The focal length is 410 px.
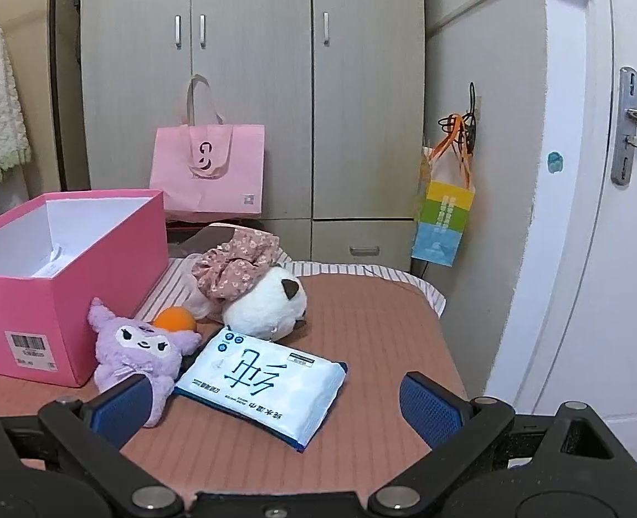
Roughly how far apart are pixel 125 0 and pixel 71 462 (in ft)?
4.364

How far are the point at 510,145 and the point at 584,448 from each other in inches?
31.16

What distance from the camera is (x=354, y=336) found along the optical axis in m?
0.438

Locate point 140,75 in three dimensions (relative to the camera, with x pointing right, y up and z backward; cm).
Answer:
(-51.2, 56.0, -106.6)

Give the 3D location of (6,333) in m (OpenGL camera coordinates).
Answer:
(-0.275, -0.063, -0.286)

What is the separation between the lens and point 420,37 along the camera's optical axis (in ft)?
3.730

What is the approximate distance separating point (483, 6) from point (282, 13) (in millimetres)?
576

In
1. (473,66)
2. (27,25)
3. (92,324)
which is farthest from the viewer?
(27,25)

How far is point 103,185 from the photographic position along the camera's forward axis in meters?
1.172

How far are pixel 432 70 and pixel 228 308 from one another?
1157 mm

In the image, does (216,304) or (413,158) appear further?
(413,158)

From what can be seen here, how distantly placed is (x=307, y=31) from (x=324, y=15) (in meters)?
0.078

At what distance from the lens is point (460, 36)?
0.958 meters

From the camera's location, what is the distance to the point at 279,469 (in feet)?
0.867

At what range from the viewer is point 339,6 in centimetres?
107.2

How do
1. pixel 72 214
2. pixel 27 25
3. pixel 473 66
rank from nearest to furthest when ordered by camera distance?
pixel 72 214, pixel 473 66, pixel 27 25

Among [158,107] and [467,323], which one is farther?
[158,107]

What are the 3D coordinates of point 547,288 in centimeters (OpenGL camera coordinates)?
(44.7, -5.1, -71.5)

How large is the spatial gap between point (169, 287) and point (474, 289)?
69.0 cm

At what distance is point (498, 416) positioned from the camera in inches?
3.34

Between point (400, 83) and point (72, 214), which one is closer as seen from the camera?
point (72, 214)

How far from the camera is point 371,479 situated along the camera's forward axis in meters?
0.259

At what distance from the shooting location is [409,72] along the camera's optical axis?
3.862ft
